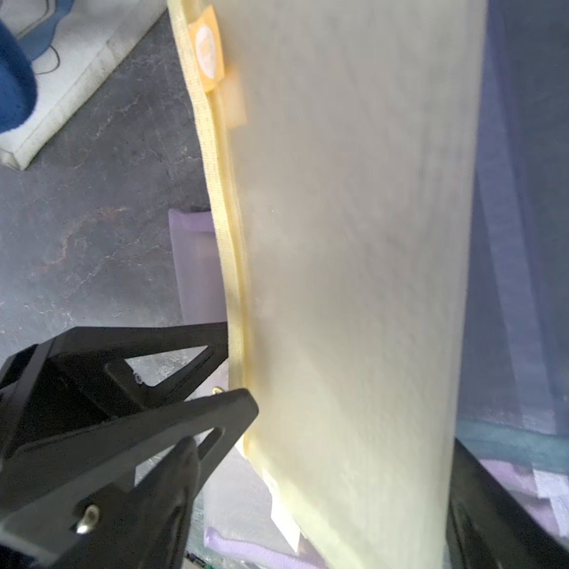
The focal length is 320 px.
Input: Looking down the gripper's axis, how far ahead of the tips is the round pale badge at 206,54?
A. 4.4 cm
B. 7.0 cm
Output: B
Input: Relative to the gripper's current aim, how far over and up or down is the round pale badge at 206,54?
A. 3.9 cm to the left, then 10.3 cm down
B. 3.9 cm to the left, then 10.3 cm up
C. 3.9 cm to the right, then 10.3 cm up
D. 3.9 cm to the right, then 10.3 cm down
Output: B
